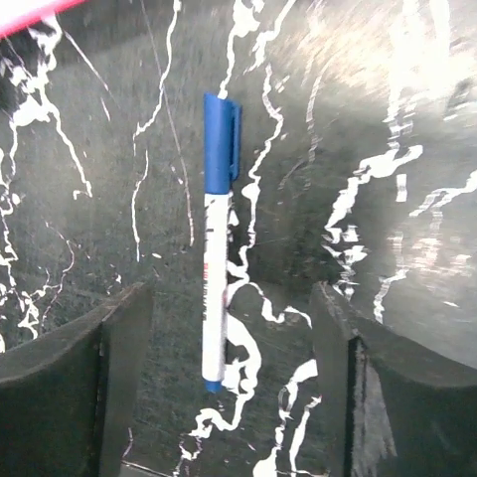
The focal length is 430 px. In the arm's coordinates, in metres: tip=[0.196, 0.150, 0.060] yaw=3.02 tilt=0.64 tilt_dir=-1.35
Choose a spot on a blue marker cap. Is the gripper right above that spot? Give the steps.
Blue marker cap: pixel (224, 111)
Spot straight below the gripper: (261, 251)
Error right in the image: about -0.014 m
Error up in the image: about 0.062 m
Image right, in the arm's axes = (cos(yaw), sin(yaw)) = (cos(3.02), sin(3.02)) = (-0.993, 0.121)
Image up, in the arm's axes = (-sin(yaw), cos(yaw)) = (-0.121, -0.993)
Move = error right * image right + error up * image up = -0.014 * (-0.993, 0.121) + 0.062 * (-0.121, -0.993) = (0.006, -0.063) m
Goal = tip + move = (0.196, 0.150) + (0.006, -0.063) = (0.202, 0.087) m
Distance to move = sqrt(0.006^2 + (-0.063)^2) = 0.063 m
Lined up (within 0.02 m)? 0.063 >= 0.02, so no
